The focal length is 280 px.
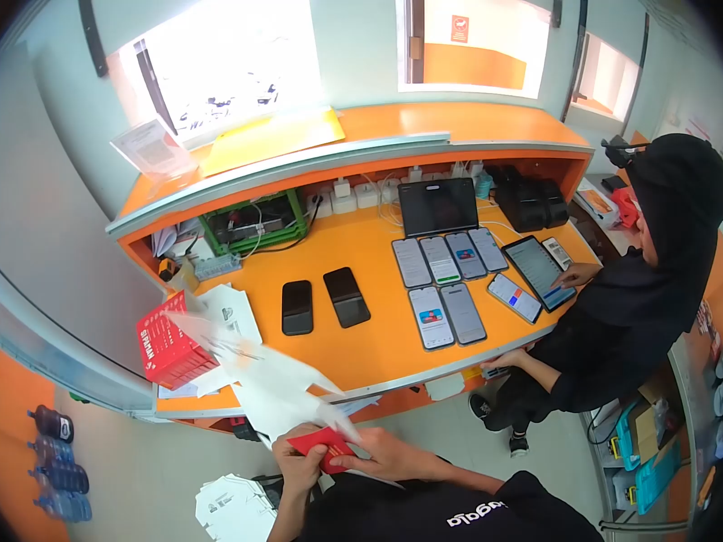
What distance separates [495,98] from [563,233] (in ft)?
1.77

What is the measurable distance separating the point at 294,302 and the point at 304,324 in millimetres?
70

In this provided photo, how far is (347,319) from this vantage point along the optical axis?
0.67 metres

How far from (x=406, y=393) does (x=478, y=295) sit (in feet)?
2.19

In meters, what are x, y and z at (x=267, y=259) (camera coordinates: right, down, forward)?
(-0.277, -0.034, 0.782)

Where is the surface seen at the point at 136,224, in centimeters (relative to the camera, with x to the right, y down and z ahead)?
(-50.4, -10.7, 46.3)

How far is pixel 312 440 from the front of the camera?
0.888ft

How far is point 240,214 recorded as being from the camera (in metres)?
0.77

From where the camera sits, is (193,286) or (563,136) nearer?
(193,286)

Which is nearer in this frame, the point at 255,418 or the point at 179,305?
the point at 255,418

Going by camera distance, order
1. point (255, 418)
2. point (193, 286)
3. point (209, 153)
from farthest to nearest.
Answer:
point (193, 286) → point (209, 153) → point (255, 418)

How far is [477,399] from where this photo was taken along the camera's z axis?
1.25 metres

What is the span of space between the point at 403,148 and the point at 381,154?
0.172 feet

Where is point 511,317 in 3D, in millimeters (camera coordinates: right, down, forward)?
(385, 117, 631)

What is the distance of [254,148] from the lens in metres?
0.61

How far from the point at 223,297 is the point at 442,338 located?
1.903 feet

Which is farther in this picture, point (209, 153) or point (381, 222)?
point (381, 222)

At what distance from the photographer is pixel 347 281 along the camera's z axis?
727 mm

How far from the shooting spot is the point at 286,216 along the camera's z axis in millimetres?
743

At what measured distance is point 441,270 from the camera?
2.399 ft

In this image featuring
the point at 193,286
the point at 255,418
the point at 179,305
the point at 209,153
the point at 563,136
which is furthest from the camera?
the point at 563,136

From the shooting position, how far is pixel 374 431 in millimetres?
314

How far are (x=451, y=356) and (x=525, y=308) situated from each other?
25.4 centimetres
